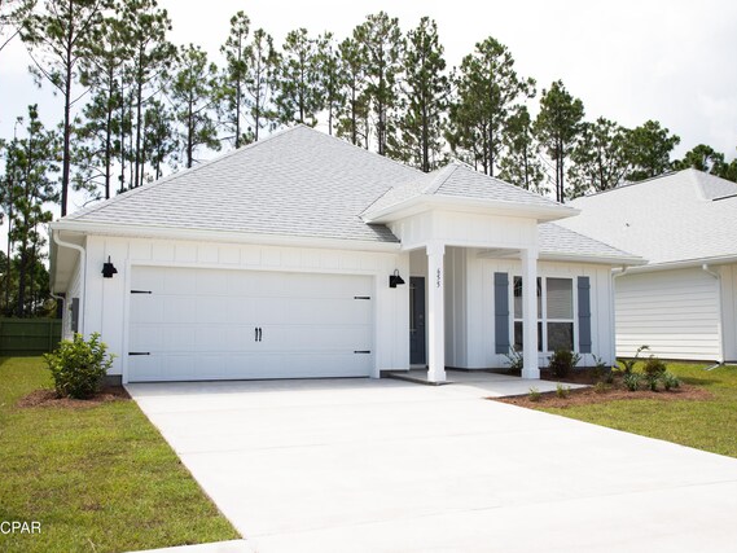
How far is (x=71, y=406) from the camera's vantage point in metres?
8.53

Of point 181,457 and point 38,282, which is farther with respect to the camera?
point 38,282

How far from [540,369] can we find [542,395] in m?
4.35

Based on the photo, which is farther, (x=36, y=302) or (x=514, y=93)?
(x=36, y=302)

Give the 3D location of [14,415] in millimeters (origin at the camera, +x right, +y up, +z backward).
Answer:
(-4358, -1708, -7808)

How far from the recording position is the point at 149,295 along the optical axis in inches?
441

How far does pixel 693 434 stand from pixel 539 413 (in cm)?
191

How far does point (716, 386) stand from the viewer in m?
11.8

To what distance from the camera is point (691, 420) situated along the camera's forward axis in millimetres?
7971

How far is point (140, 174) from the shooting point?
28283 mm

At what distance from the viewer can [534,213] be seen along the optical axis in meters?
12.1

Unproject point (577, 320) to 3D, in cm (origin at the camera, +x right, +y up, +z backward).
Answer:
(482, -102, -1478)

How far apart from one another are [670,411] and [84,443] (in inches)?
288

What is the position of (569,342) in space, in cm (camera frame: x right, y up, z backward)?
(461, -152, -1468)

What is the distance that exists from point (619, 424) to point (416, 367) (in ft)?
22.4

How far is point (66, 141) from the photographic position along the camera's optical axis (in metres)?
25.3

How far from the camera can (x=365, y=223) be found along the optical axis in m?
13.1

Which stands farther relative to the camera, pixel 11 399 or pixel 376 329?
pixel 376 329

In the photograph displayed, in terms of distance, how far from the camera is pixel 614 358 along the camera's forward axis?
1537 cm

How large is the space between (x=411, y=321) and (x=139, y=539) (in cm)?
1104

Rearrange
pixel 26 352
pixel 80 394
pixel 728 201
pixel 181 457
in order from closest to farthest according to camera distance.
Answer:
pixel 181 457, pixel 80 394, pixel 728 201, pixel 26 352

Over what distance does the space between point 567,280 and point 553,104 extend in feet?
60.6

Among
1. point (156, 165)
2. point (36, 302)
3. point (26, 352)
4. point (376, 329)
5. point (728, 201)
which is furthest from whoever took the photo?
point (36, 302)
